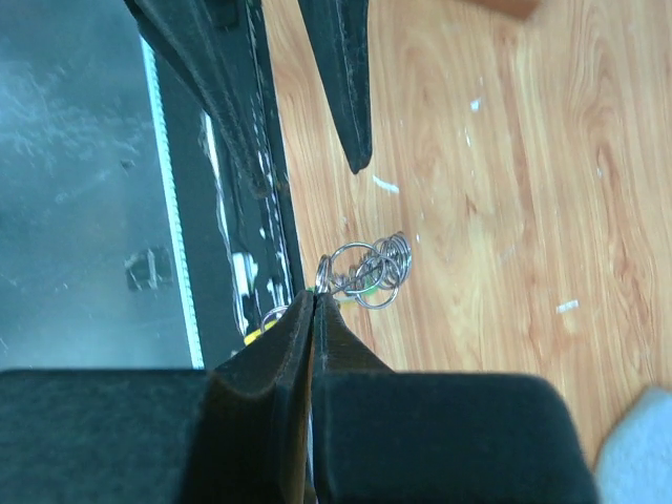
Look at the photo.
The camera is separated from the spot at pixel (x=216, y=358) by 0.48 meters.
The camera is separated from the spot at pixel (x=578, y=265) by 0.46 meters.
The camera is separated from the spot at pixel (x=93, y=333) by 0.49 meters.
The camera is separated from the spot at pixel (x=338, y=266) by 0.48 meters.
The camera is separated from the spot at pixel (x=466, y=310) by 0.47 meters.
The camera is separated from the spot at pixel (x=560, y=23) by 0.46 meters.
